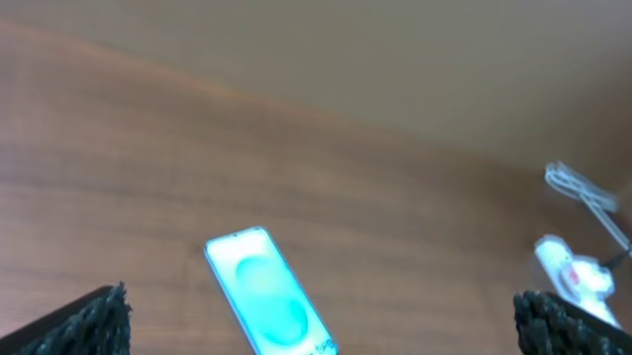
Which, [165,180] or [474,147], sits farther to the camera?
[474,147]

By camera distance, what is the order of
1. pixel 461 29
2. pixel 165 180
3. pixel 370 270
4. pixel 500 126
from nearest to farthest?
pixel 165 180
pixel 370 270
pixel 461 29
pixel 500 126

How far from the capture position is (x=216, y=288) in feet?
1.257

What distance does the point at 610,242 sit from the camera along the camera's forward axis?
0.786 m

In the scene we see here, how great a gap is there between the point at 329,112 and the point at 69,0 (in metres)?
0.370

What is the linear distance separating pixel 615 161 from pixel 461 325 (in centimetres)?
65.0

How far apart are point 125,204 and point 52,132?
10.9 centimetres

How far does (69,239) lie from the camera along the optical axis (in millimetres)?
358

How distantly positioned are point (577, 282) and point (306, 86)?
18.58 inches

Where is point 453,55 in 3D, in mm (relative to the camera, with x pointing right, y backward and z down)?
(208, -627, -183)

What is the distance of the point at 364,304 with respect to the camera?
1.445 feet

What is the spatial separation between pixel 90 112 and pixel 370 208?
0.343m

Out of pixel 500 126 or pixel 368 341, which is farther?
pixel 500 126

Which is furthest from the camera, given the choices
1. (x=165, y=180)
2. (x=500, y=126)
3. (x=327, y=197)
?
(x=500, y=126)

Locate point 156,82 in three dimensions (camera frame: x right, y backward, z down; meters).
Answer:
(-0.202, -0.544, -0.121)

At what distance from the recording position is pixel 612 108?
0.760 metres

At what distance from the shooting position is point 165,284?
0.366 meters

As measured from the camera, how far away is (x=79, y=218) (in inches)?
14.73

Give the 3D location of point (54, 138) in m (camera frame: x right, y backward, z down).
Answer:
(-0.253, -0.420, -0.038)

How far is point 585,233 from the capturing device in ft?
2.521

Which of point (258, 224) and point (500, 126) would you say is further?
point (500, 126)

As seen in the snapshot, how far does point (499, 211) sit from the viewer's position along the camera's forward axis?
0.687 m

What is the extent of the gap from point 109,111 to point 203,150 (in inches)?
4.29
